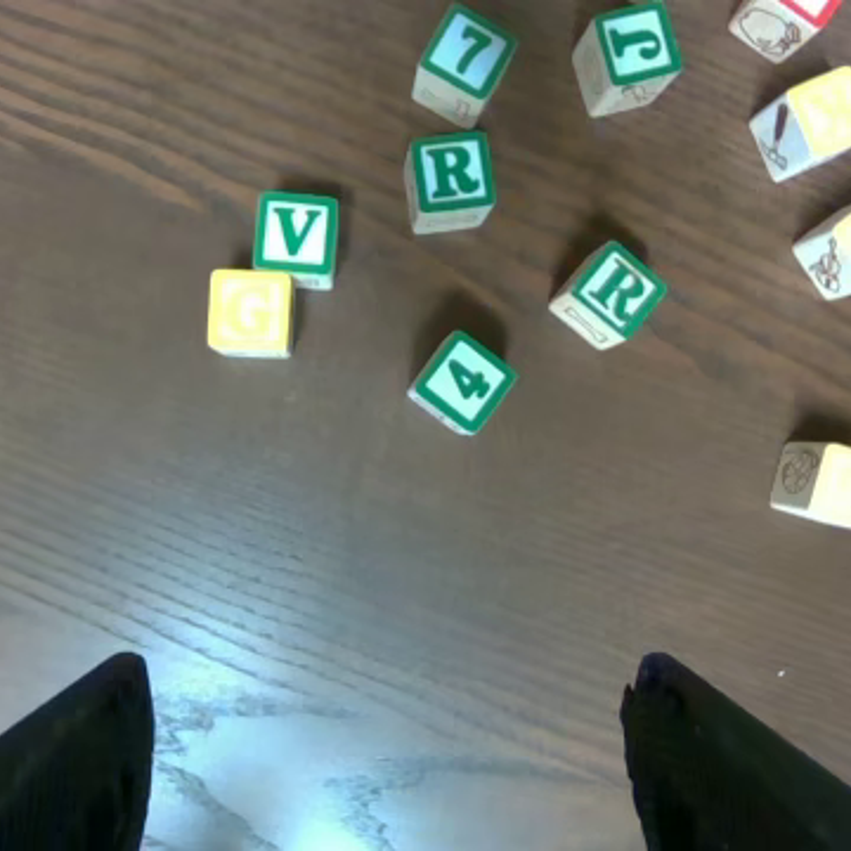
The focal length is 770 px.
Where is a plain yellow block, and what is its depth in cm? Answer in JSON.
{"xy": [249, 332], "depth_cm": 29.1}
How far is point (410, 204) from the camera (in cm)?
31.6
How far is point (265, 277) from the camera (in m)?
0.291
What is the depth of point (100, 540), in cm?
31.7
